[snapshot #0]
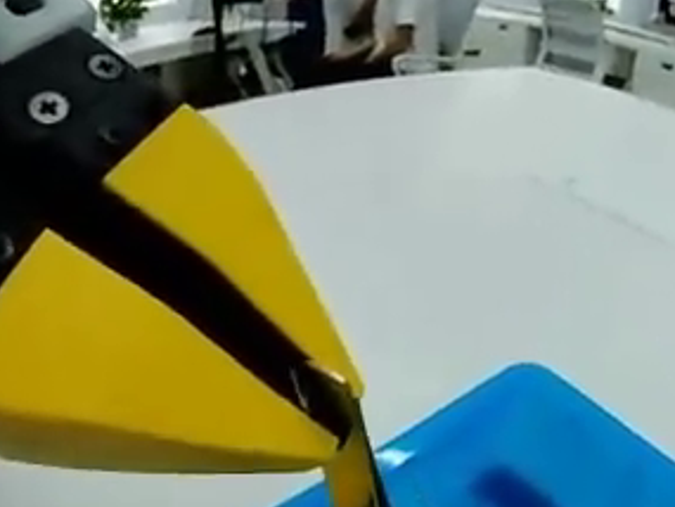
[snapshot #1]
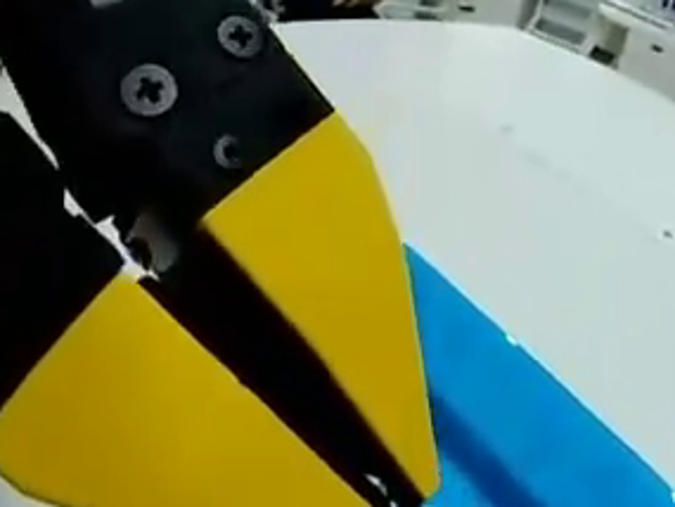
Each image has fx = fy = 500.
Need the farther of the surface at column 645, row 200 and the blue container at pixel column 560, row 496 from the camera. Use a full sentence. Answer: Seen from the camera, of the surface at column 645, row 200 and the blue container at pixel column 560, row 496 the further one is the surface at column 645, row 200.
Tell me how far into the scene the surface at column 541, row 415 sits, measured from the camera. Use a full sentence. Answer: From the viewpoint of this photo, the surface at column 541, row 415 is 164 millimeters away.
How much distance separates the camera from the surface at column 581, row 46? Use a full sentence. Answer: The surface at column 581, row 46 has a depth from the camera of 2262 millimeters.
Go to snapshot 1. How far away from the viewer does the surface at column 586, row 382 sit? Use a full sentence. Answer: The depth of the surface at column 586, row 382 is 229 millimeters.
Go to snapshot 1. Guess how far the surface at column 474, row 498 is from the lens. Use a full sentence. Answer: The picture puts the surface at column 474, row 498 at a depth of 174 millimeters.
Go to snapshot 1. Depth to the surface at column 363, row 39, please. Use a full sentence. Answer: Seen from the camera, the surface at column 363, row 39 lies at a depth of 711 millimeters.
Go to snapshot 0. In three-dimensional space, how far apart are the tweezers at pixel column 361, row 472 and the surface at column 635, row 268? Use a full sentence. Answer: The vector from the tweezers at pixel column 361, row 472 to the surface at column 635, row 268 has a length of 308 millimeters.
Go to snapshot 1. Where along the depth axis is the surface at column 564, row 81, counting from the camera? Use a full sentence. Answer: Looking through the camera, the surface at column 564, row 81 is about 682 millimeters away.
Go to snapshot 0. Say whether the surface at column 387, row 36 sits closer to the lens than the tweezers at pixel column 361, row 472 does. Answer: nope
